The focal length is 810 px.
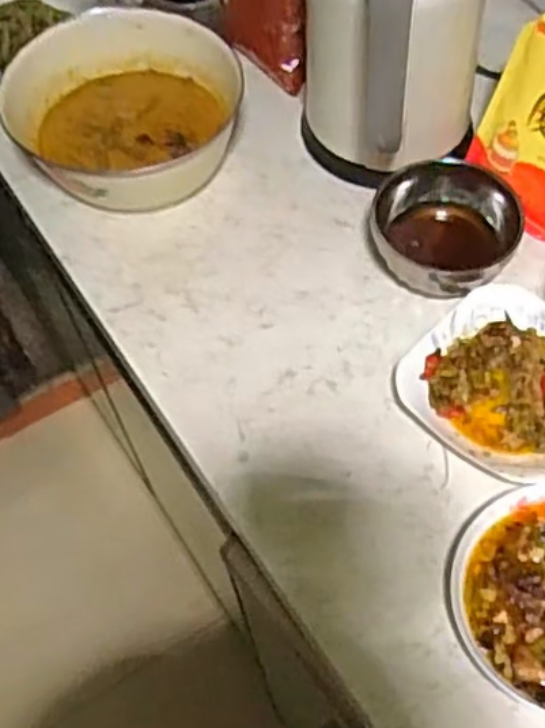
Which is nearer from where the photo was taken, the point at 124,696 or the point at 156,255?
the point at 156,255

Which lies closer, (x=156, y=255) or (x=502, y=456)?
(x=502, y=456)

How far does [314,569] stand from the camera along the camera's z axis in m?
0.57

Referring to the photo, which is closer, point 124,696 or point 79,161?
point 79,161

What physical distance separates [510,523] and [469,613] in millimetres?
75

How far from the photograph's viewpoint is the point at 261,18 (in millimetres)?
838

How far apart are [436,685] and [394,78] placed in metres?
0.44

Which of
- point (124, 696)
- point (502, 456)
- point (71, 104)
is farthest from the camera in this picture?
point (124, 696)

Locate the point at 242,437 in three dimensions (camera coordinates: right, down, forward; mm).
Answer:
(-22, 58, 634)

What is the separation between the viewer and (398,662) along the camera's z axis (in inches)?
20.73

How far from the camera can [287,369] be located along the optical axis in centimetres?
66.8

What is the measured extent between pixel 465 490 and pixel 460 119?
35.7cm

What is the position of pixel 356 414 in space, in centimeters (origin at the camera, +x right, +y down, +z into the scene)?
(6.7, 4.0, 63.9)

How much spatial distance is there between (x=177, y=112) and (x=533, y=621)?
554 mm

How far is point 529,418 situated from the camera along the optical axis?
1.981 ft

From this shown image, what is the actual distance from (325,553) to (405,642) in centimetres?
8.6

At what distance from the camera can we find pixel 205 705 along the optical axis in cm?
121.7

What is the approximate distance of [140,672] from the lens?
1264 mm

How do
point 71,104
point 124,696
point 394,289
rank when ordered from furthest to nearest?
point 124,696, point 71,104, point 394,289

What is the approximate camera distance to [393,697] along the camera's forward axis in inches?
20.30

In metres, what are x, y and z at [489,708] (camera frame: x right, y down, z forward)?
(0.142, 0.226, 0.504)

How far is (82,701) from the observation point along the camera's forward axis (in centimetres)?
126.5

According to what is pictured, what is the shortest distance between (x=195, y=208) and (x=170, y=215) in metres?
0.02
